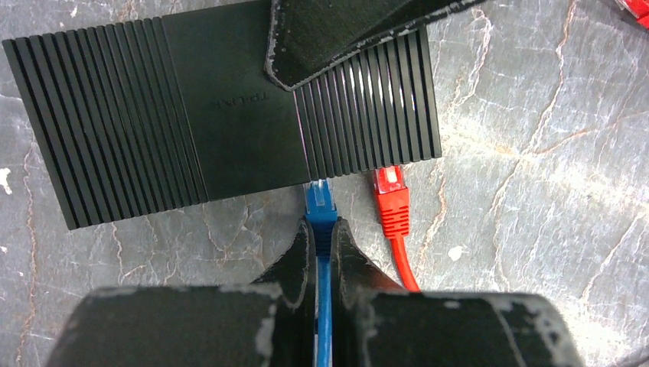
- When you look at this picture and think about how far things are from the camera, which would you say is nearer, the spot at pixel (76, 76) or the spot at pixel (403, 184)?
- the spot at pixel (76, 76)
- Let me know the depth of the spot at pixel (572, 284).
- 6.7in
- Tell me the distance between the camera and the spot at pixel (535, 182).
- 6.3in
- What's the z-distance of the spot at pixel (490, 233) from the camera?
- 6.4in
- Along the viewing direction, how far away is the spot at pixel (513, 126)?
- 6.1in
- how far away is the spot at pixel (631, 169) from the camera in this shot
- 6.4in
